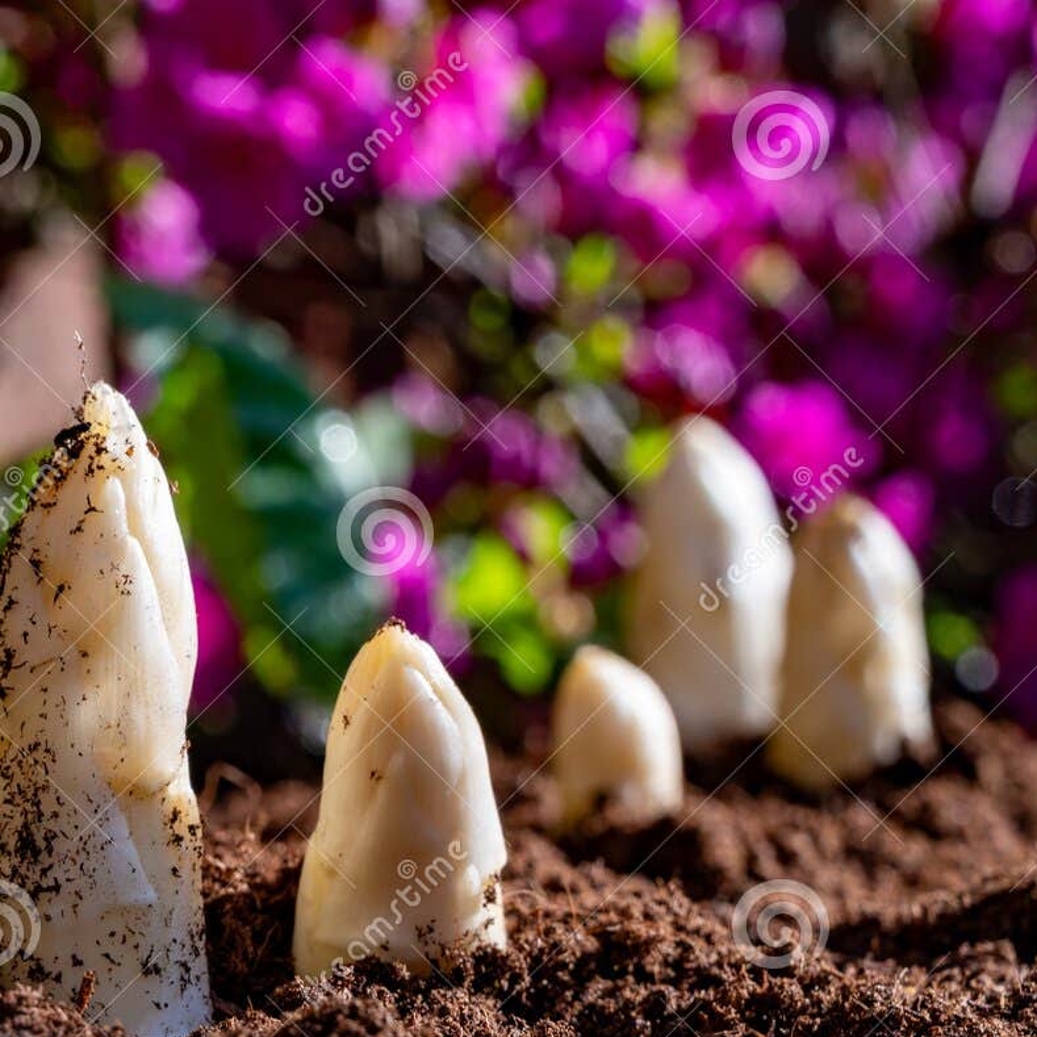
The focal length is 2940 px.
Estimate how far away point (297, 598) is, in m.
0.422
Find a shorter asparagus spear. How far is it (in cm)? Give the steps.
Position in the image: (402, 820)
Edges: (394, 960), (410, 635)
Apparent size = √((410 - 394)² + (960 - 635)²) = 325 px
Actual size ≈ 3.2 cm
Depth = focal length × actual size / apparent size = 2940 × 3.2 / 325 = 28.9 cm
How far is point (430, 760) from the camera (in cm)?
28.7
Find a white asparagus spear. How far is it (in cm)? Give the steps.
Position in the image: (95, 732)
Edges: (90, 392), (108, 1016)
Apparent size = √((108 - 90)² + (1016 - 392)²) = 624 px
Actual size ≈ 6.0 cm
Depth = focal length × actual size / apparent size = 2940 × 6.0 / 624 = 28.3 cm
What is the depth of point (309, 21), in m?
0.426
